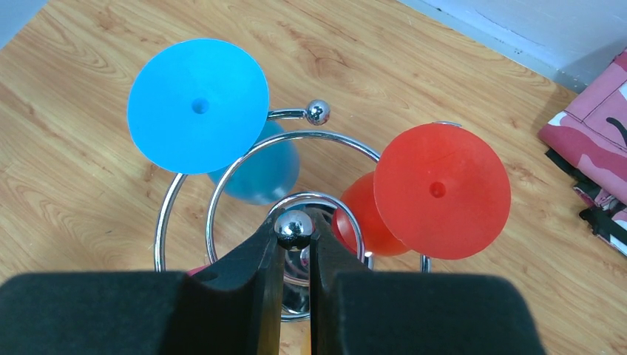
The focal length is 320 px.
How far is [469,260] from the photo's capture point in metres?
0.395

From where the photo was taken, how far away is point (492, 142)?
43.0cm

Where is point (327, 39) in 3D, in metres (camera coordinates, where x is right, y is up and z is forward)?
(0.026, 0.203, 0.473)

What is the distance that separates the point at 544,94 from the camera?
44.4 cm

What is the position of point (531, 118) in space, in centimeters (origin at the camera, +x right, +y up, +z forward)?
(30.7, 7.9, 43.6)

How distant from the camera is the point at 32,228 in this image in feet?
1.370

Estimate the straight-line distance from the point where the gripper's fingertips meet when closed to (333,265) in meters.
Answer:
0.067

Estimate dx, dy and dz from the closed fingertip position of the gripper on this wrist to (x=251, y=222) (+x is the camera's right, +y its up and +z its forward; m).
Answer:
(-0.070, -0.042, 0.264)

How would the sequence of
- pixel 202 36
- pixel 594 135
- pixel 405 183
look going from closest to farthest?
pixel 405 183 → pixel 594 135 → pixel 202 36

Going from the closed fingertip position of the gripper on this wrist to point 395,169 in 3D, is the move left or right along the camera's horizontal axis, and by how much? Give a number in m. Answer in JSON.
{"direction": "right", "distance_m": 0.054}

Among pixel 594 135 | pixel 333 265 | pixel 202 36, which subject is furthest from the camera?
pixel 202 36

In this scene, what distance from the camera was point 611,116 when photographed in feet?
1.237

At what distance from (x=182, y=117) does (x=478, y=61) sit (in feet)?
1.471

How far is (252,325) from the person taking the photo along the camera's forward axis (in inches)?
2.55

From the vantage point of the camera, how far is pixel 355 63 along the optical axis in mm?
463

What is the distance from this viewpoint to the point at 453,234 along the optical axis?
0.553 feet

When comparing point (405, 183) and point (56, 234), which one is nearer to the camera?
point (405, 183)

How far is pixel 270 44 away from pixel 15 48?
15.42 inches

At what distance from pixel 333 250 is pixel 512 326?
6.6 centimetres

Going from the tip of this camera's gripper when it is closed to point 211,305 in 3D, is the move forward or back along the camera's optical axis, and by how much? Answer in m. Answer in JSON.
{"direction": "back", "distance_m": 0.105}

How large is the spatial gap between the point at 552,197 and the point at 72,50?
71.6 cm

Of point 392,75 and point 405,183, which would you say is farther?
point 392,75

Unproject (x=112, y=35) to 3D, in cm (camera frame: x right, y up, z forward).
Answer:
(-30.6, 21.6, 48.4)

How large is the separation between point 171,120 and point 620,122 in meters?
0.487

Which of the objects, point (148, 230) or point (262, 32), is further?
point (262, 32)

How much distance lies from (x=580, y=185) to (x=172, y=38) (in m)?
0.603

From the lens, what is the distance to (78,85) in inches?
18.35
